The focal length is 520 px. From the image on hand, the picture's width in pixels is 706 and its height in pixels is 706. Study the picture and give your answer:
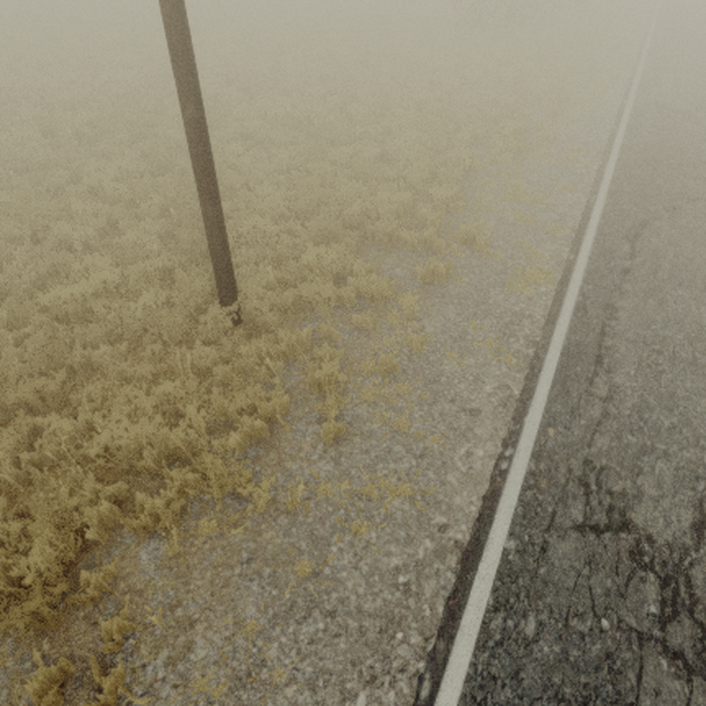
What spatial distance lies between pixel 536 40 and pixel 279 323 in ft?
60.8

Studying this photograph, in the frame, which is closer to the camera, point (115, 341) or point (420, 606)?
point (420, 606)

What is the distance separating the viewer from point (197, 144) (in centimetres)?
631

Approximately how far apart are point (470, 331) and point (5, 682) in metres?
6.51

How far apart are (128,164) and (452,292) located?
775 cm

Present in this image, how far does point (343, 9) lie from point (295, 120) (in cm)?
1467

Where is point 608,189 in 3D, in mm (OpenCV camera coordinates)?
(5738, -3688, 11176)

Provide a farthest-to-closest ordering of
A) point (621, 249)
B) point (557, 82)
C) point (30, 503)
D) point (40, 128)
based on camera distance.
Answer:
point (557, 82) > point (40, 128) > point (621, 249) > point (30, 503)

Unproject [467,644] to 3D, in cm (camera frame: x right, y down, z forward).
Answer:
(103, 257, 490)

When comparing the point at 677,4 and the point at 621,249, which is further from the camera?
the point at 677,4

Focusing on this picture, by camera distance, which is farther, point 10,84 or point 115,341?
point 10,84

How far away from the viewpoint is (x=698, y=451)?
6.20 m

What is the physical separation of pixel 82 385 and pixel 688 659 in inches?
297

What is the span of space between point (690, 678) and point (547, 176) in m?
10.3

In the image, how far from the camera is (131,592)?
17.7 ft

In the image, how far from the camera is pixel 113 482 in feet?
21.1

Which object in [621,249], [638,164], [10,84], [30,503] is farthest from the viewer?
[10,84]

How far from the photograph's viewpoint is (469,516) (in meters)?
5.87

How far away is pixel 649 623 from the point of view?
4.92 metres

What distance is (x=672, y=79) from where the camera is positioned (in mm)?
17104

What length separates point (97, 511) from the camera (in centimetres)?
581

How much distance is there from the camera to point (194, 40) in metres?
19.2
